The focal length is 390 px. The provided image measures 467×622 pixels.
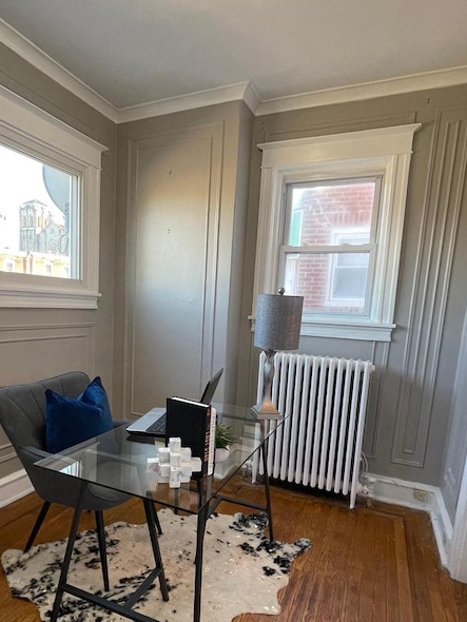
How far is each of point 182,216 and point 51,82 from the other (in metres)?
1.12

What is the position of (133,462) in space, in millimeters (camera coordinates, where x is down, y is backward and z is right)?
(586, -1433, -388)

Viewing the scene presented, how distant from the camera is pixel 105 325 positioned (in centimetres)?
310

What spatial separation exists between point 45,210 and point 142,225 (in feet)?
2.33

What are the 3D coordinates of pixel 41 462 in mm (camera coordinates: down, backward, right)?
(557, -1340, -707)

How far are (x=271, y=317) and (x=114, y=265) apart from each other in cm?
155

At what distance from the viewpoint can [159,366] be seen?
299 cm

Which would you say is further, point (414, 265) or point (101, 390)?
point (414, 265)

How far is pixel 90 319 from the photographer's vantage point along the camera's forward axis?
2.94m

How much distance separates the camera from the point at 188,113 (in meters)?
2.96

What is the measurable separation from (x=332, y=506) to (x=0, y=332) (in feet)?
7.73

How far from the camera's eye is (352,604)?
1.63m

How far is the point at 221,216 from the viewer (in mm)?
2840

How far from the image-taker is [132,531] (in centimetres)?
203

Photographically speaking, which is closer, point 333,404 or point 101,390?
point 101,390

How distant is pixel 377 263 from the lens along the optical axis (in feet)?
9.01

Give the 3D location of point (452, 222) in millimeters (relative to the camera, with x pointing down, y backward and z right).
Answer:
(-511, -2602, 1321)

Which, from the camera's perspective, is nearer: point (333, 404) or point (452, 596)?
point (452, 596)

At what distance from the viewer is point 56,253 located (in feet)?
8.88

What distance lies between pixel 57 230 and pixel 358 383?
2.26 m

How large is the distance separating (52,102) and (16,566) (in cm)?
267
